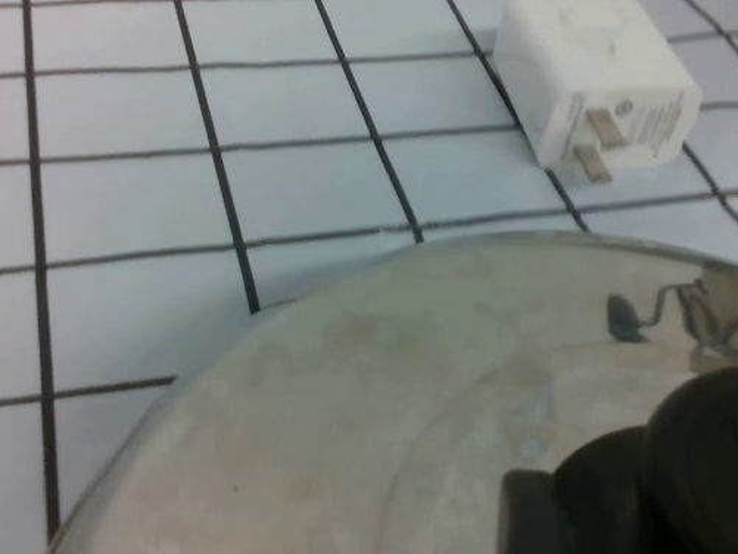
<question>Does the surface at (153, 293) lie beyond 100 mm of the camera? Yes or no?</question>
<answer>Yes</answer>
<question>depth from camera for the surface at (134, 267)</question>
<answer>~21.1 cm</answer>
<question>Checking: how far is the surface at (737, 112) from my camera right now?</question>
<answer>~29.0 cm</answer>
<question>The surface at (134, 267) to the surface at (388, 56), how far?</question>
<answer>~12.0 cm</answer>
